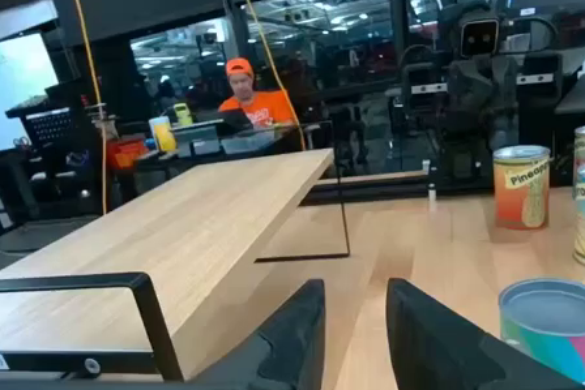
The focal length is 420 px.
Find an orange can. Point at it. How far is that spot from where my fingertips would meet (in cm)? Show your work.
Where the fingertips would meet: pixel (353, 294), depth ≈ 11.0 cm
Orange can: pixel (521, 162), depth ≈ 51.7 cm
Forward = object depth − fingertip depth = 51.7 − 11.0 = 40.7 cm
Right of the fingertips ≈ 24.4 cm
Down from the fingertips ≈ -9.1 cm
Straight-line distance = √(forward² + right² + down²) = √(40.7² + 24.4² + (-9.1)²) = 48.3 cm
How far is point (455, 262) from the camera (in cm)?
50.6
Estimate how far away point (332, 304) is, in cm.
46.5
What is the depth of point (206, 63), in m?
3.33
